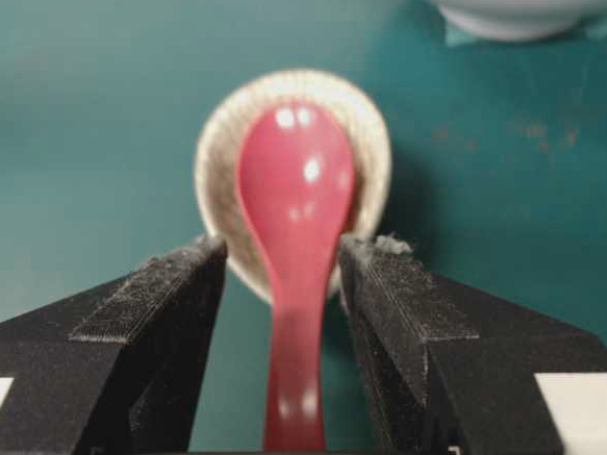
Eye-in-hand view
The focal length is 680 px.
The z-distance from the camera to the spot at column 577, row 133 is 0.235 meters.
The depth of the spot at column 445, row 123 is 0.245 meters.
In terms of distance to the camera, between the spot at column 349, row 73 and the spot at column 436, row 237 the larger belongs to the spot at column 349, row 73.
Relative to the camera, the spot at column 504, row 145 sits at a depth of 0.236 meters.
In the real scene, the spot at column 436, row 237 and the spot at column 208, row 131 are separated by 0.082 meters, point to point.
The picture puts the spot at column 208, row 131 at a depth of 0.221 meters.
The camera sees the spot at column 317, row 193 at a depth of 0.209 meters.
